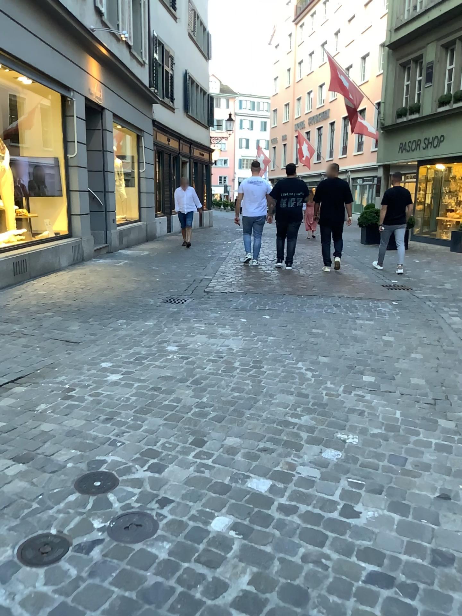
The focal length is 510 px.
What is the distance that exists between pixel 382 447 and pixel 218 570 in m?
1.19

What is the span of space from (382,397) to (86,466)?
1848 millimetres

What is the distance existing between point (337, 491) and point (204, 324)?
8.95 ft

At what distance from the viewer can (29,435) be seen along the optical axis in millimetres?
2592

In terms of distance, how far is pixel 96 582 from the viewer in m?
1.62

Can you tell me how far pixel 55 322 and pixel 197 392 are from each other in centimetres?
223

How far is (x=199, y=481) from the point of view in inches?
86.4

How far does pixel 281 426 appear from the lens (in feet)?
9.06

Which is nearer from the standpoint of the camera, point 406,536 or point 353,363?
point 406,536

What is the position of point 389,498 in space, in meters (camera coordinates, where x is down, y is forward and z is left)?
(0.82, 2.12, -0.66)

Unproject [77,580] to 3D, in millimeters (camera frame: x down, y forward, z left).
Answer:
(887, 1629, 487)

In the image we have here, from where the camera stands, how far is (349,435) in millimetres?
2668

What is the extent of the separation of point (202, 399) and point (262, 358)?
0.88m

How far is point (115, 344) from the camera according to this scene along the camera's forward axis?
418 centimetres

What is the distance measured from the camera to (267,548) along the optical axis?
1.79 m

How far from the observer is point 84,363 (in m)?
3.71

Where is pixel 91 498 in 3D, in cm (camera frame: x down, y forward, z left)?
(79, 206, 56)

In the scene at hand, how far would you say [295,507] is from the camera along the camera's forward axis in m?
2.03

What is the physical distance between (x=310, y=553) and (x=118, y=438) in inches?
46.1
